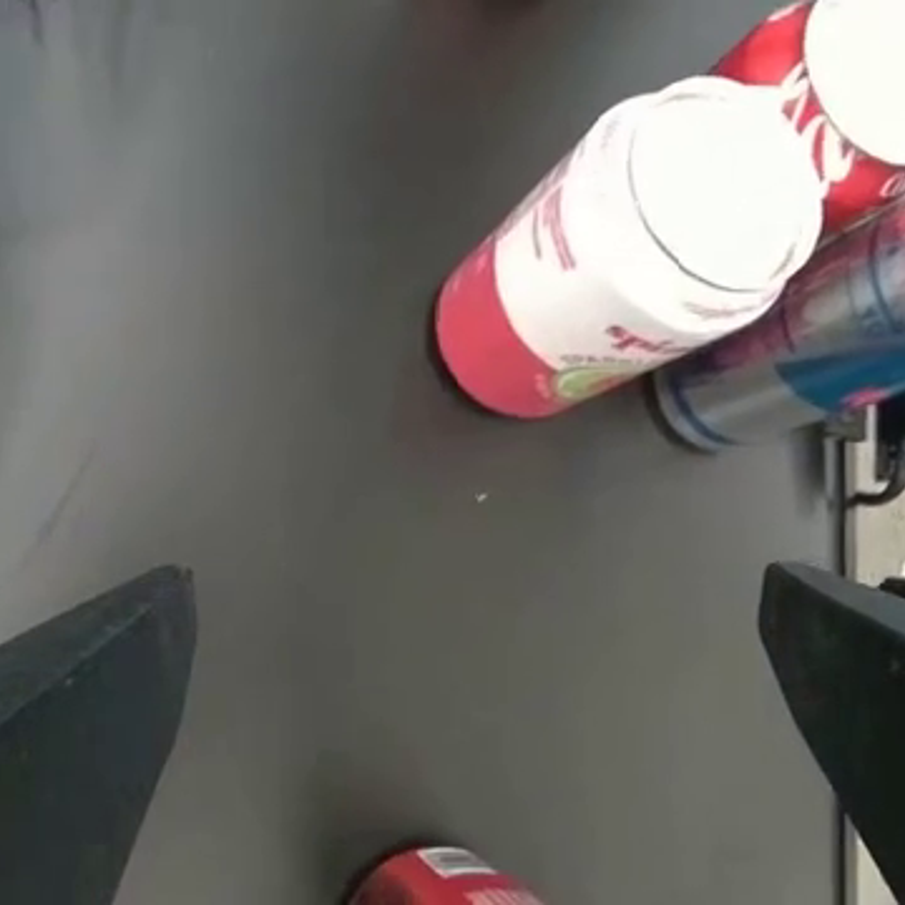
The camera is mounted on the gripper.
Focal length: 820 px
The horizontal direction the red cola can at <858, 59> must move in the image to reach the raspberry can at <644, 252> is left.
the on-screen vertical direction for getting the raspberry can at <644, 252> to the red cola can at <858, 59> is up
